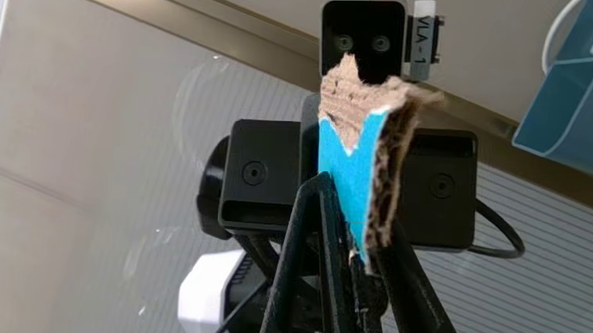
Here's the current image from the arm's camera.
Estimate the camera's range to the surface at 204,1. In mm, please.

616 mm

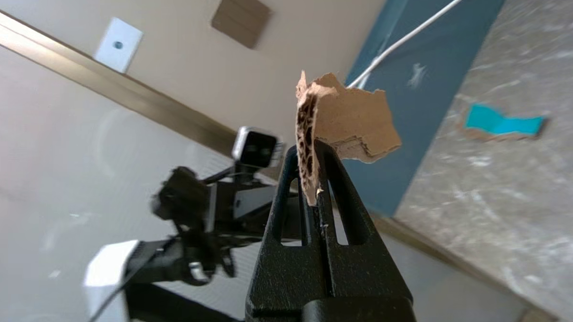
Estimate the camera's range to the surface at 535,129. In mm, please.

397 mm

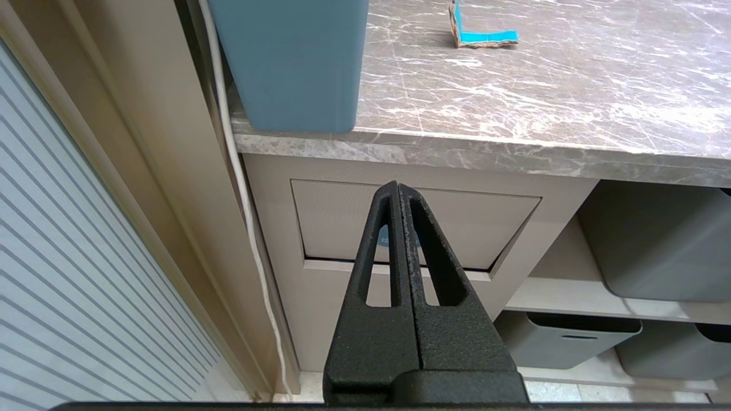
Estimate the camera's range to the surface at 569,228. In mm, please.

827 mm

